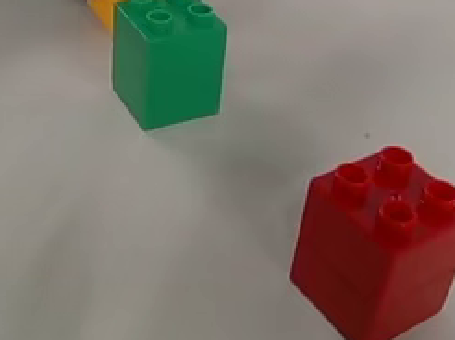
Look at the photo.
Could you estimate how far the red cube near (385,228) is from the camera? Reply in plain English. Along the camera's viewing axis, the red cube near (385,228) is 17.6 cm out.
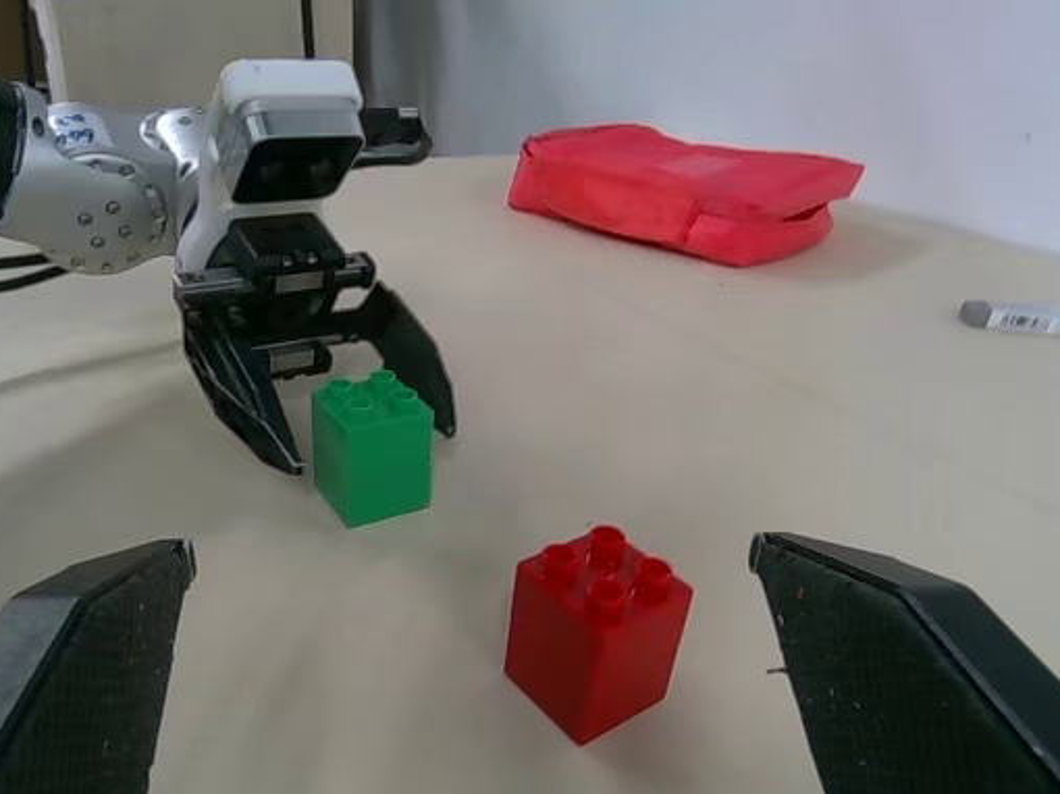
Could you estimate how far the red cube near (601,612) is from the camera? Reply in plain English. Along the camera's viewing axis, the red cube near (601,612) is 18.7 cm out.
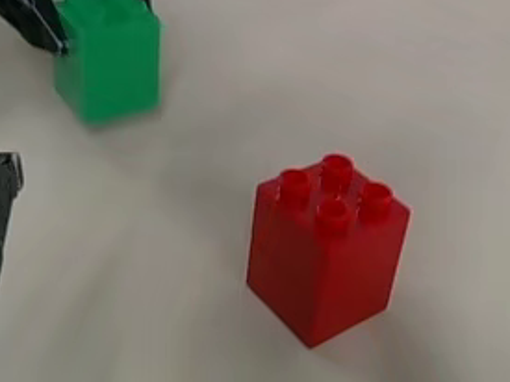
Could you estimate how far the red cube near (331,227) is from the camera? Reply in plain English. Along the camera's viewing axis, the red cube near (331,227) is 18.9 cm out.
